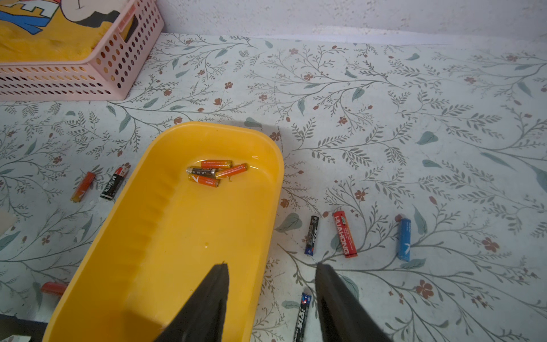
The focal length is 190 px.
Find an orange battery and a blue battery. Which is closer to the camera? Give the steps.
Orange battery: pixel (202, 179), depth ≈ 26.3 cm
Blue battery: pixel (403, 254), depth ≈ 20.5 cm
Depths: 20.5 < 26.3
Closer to the camera: blue battery
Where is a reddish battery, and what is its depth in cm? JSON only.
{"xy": [344, 234], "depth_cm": 21.6}
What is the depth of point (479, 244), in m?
0.210
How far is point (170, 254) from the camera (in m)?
0.232
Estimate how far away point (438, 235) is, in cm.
21.8
